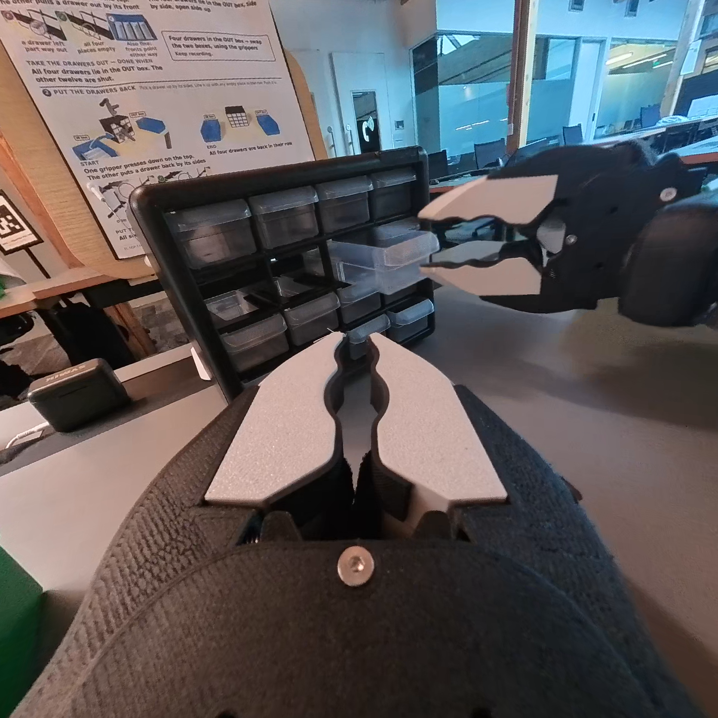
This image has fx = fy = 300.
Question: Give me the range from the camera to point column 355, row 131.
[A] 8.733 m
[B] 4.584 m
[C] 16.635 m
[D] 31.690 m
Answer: [B] 4.584 m

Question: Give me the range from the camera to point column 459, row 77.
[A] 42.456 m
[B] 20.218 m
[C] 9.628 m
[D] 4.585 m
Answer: [D] 4.585 m

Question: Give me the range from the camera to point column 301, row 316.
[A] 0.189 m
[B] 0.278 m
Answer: [B] 0.278 m

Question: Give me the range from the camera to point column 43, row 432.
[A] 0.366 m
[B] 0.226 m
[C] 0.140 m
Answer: [A] 0.366 m

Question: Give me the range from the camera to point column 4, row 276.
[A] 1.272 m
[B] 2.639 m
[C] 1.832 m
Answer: [C] 1.832 m

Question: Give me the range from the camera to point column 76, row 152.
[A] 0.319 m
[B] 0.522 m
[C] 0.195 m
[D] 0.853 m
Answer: [A] 0.319 m

